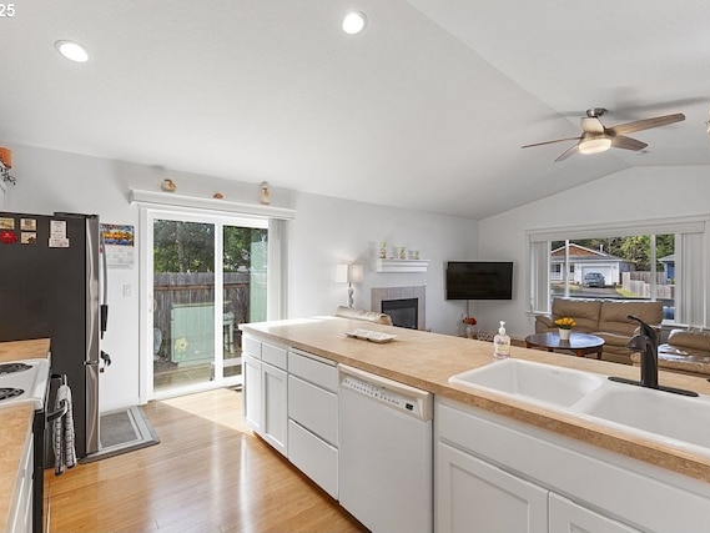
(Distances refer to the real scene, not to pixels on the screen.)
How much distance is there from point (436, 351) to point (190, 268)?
3061mm

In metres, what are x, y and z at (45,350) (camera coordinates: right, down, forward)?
(-1.80, 0.49, 2.14)

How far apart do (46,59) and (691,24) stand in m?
3.60

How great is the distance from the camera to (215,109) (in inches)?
111

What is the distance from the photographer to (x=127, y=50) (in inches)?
86.7

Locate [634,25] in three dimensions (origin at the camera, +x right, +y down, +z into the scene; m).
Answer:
(1.54, -1.32, 2.01)

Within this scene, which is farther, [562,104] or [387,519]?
[562,104]

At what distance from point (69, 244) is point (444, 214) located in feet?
17.6

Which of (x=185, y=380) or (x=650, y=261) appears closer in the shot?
(x=185, y=380)

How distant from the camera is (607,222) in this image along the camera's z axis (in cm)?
556

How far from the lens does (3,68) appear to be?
2226 millimetres

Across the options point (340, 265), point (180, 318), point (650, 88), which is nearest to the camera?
point (650, 88)

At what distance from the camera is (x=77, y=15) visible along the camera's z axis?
1950mm

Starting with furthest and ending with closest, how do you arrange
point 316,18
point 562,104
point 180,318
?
point 180,318
point 562,104
point 316,18

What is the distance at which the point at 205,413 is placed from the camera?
3.46 meters

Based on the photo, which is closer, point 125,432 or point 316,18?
point 316,18

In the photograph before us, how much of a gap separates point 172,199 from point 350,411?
9.28 feet

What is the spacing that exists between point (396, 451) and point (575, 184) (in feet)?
18.9

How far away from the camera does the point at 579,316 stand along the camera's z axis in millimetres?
5541

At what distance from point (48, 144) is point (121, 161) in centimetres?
53

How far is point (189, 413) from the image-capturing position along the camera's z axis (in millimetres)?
3461

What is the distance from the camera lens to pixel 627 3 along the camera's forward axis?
1.84m

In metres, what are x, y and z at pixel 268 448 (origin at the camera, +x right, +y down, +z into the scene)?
(-0.65, 1.38, 2.77)
